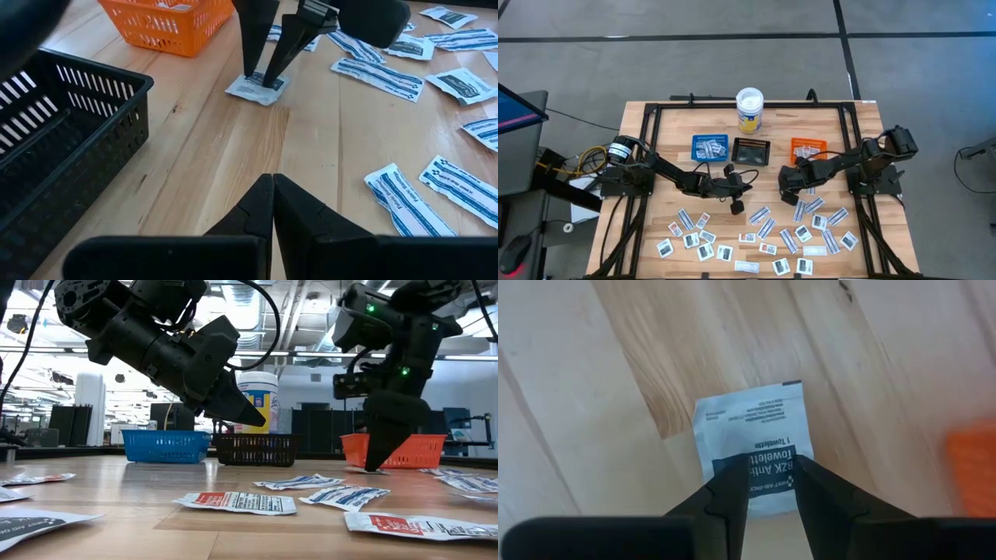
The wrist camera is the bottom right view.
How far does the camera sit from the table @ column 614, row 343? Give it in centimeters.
9 cm

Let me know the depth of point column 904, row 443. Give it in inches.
4 in

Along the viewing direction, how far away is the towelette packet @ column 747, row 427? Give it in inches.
4 in

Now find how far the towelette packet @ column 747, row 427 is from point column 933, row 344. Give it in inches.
3 in

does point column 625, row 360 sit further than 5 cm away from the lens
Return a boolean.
True

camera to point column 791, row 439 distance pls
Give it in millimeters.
99 mm

